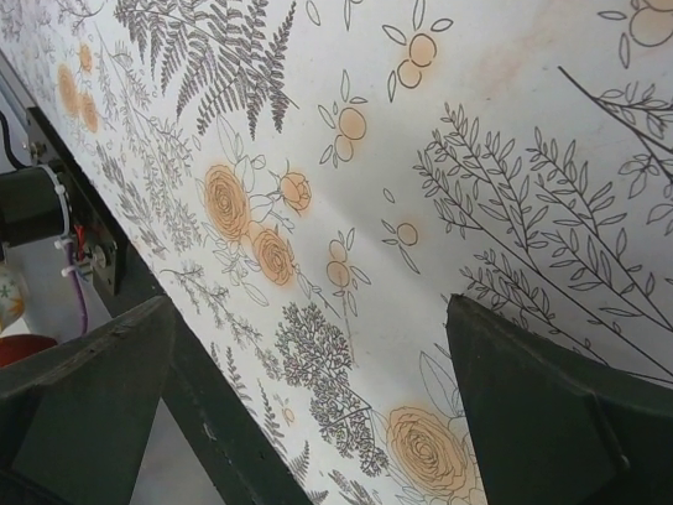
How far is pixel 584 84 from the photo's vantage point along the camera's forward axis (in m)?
0.116

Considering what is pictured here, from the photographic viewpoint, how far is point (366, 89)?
0.529 feet

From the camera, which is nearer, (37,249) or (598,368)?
(598,368)

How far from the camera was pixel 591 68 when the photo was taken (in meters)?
0.114

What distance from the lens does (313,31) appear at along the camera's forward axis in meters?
0.170

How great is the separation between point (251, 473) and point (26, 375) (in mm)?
265

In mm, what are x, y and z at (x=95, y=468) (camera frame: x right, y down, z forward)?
(-48, 43, 94)

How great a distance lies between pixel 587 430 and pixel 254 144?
175mm

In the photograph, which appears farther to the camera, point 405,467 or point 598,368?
point 405,467

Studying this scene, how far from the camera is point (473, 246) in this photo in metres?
0.151

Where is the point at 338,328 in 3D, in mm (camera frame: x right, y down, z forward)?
(1, 32, 209)

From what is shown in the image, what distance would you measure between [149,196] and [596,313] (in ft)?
0.869

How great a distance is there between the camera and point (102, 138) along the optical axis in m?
0.339

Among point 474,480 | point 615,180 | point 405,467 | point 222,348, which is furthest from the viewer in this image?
point 222,348

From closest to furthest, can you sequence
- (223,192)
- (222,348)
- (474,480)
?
(474,480)
(223,192)
(222,348)

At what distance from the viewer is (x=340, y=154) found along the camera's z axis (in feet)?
0.584

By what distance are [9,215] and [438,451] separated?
0.371m

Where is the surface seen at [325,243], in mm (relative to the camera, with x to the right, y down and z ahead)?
(-5, -4, 199)

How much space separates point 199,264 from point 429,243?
16.6 cm

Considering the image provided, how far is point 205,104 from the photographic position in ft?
0.761

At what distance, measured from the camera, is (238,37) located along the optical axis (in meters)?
0.200

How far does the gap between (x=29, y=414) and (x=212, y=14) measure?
0.617 ft

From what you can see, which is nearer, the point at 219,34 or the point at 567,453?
the point at 567,453
